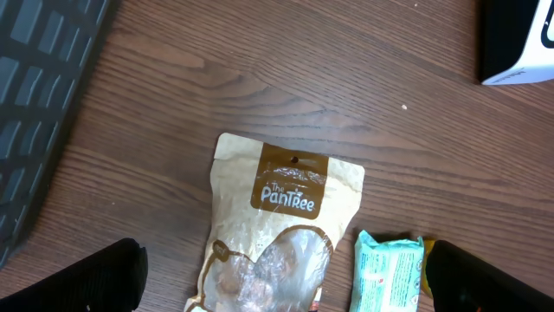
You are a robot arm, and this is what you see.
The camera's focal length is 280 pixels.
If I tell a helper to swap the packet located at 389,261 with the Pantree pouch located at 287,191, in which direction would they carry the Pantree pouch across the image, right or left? Right
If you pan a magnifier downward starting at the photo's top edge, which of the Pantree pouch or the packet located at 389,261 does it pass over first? The Pantree pouch
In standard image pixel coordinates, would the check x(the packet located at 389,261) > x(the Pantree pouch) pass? Yes
